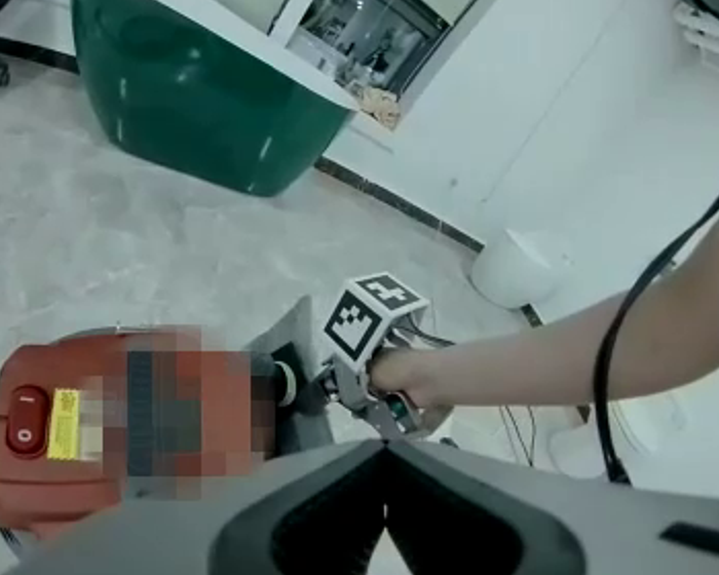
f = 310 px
From the viewpoint of this photo, pixel (327, 113) is 3.4 feet away.
Of pixel (403, 138) and pixel (407, 196), the lower depth value goes to pixel (403, 138).
Taking depth into account, pixel (196, 177) and pixel (327, 113) are 1.9 feet apart.
When pixel (331, 66) and pixel (196, 177) are compared by camera distance, the farther is pixel (331, 66).
Along the camera's viewing axis, pixel (120, 185) is 3.0 feet out.
From the lens, pixel (570, 265) is about 6.2 feet away.
Measured point to point, pixel (403, 138) and pixel (570, 265) are 4.6 feet apart.
